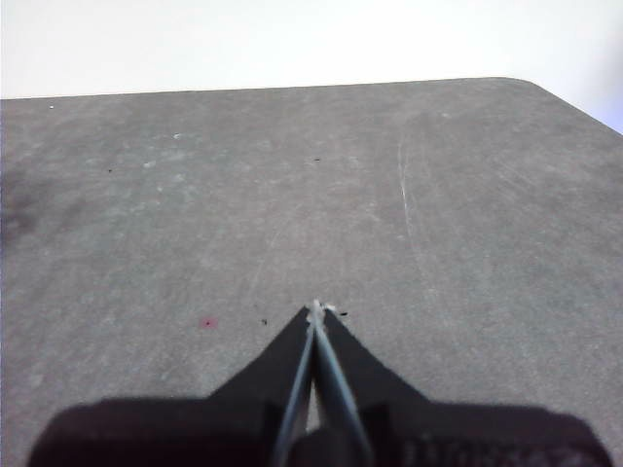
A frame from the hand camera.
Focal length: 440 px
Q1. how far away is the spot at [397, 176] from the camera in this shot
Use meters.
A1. 0.458 meters.

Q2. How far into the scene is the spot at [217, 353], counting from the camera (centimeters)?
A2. 26.8 centimeters.

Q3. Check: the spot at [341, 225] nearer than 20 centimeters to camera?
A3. No.

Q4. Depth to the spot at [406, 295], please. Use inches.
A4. 12.1 inches.

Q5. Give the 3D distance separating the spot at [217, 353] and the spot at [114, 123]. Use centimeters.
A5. 45.2 centimeters.

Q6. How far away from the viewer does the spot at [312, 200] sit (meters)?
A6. 0.418 meters.

